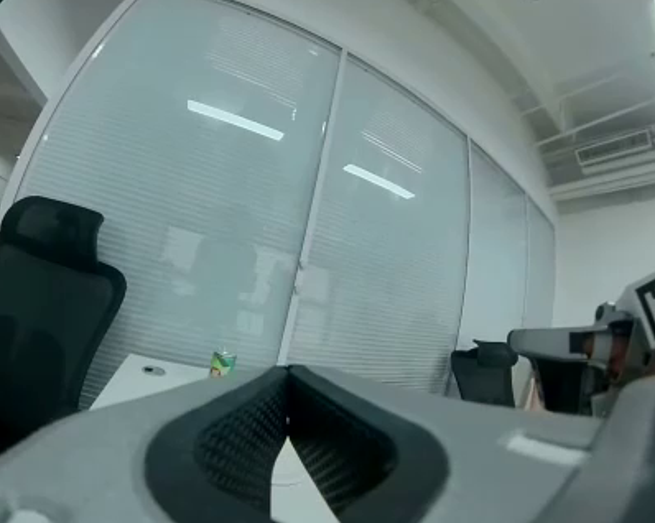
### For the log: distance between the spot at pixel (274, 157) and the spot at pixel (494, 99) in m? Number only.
2.534

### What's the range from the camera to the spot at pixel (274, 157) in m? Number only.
0.905

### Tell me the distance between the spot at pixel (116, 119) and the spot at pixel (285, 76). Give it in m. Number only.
0.738

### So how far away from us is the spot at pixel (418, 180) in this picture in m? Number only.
1.303

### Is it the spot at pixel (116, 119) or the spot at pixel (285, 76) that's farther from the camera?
spot at pixel (285, 76)

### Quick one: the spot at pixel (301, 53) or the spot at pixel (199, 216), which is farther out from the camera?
spot at pixel (301, 53)

